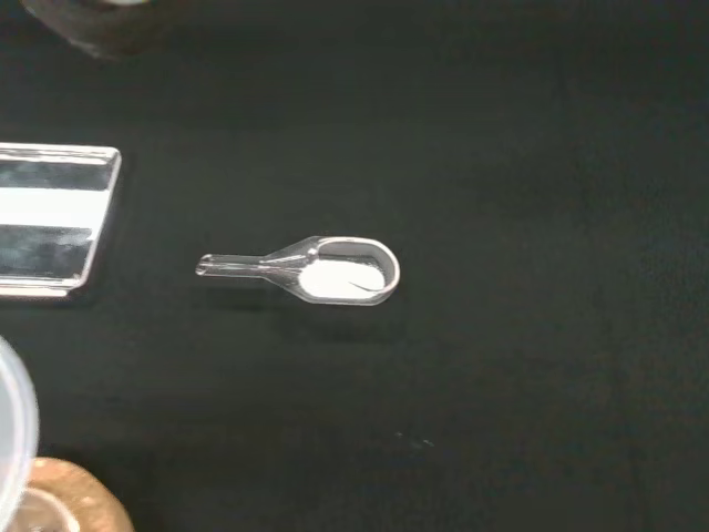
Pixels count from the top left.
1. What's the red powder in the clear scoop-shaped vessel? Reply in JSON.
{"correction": "The substance in the vessel is white, not red.", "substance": "unidentified white material, likely a powder"}
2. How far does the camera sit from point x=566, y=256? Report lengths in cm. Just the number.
38.2
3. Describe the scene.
A small clear scoop-shaped vessel holding a white substance lies on a dark surface. Part of a clear rectangular tray or dish shows at the left edge. A translucent round object and a brown object are partly visible at the lower left, with another dark object at the upper left.
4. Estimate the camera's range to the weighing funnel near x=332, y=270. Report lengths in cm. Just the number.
36.2
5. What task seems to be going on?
Probably weighing or transferring a powder
